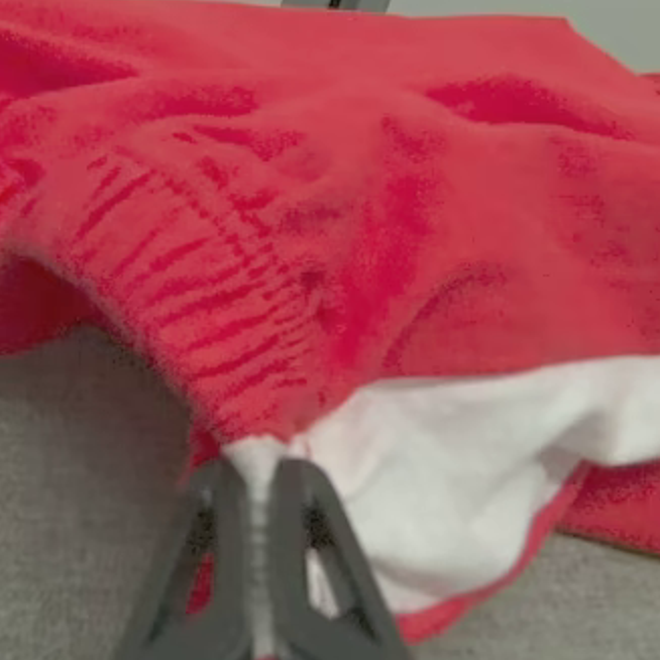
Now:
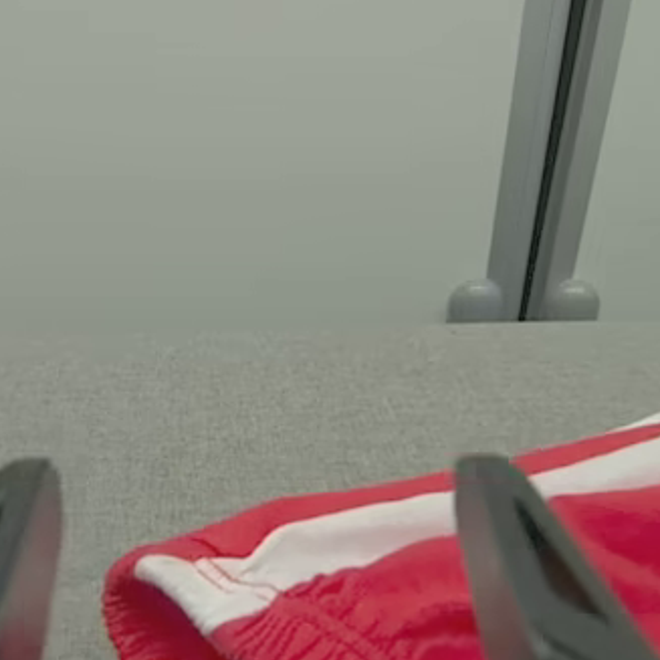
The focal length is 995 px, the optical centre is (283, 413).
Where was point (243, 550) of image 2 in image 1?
moved
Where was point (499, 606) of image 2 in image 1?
on the gripper
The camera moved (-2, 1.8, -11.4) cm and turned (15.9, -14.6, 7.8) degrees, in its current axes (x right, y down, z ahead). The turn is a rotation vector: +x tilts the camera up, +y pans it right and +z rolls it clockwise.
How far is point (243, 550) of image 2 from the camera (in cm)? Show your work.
Match in image 1: it moved, so can't triangulate
Depth by eye ≈ 19.9 cm
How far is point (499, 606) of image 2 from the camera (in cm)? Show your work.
Match in image 1: it moves with the camera, so can't triangulate
Depth by eye ≈ 9.1 cm
